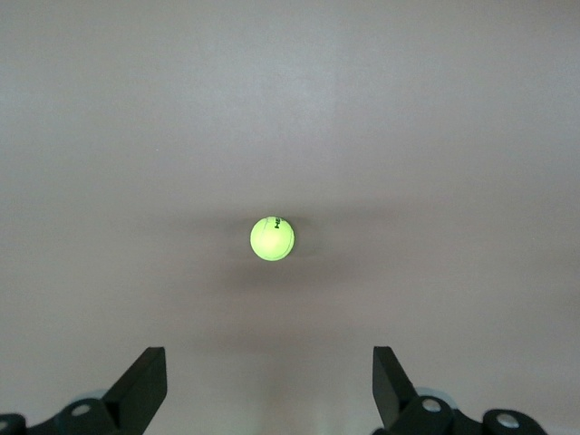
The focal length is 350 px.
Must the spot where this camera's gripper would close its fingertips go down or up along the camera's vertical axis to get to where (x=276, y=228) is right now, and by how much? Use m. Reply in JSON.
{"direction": "up", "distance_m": 0.052}

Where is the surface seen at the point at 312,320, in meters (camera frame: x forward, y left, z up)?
(0.597, -0.033, -0.168)

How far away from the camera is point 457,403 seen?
629mm

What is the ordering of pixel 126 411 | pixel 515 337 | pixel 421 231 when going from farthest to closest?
pixel 515 337 → pixel 421 231 → pixel 126 411

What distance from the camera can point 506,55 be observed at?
511mm

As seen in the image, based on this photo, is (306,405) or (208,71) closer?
(208,71)

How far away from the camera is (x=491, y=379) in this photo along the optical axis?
2.032 feet

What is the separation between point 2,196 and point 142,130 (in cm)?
25.1

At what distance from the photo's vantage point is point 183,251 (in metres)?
0.571

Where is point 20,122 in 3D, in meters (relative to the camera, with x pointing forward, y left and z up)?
(0.526, 0.412, 0.149)

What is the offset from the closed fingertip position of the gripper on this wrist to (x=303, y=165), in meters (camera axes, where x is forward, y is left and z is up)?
(0.379, -0.026, 0.149)

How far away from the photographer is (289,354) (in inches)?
24.00

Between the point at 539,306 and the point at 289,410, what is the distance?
0.472 metres

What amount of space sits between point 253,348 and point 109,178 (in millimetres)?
366

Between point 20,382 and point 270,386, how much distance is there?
443 millimetres

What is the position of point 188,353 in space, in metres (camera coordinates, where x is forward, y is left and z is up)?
(0.608, 0.180, -0.230)

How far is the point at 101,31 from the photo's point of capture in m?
0.500

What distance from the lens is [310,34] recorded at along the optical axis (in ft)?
1.651

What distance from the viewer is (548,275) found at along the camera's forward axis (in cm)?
58.2

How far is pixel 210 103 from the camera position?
0.522 m

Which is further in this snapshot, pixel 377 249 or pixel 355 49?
pixel 377 249

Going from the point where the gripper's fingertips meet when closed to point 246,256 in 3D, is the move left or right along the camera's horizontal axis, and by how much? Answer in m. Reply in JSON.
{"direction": "left", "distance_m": 0.064}

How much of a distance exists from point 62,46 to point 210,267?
0.392 m

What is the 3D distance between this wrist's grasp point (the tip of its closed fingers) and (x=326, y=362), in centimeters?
49.0

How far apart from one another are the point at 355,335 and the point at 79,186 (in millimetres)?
513

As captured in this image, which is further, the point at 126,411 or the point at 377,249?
the point at 377,249

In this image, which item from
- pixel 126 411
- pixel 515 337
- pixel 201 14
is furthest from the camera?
pixel 515 337
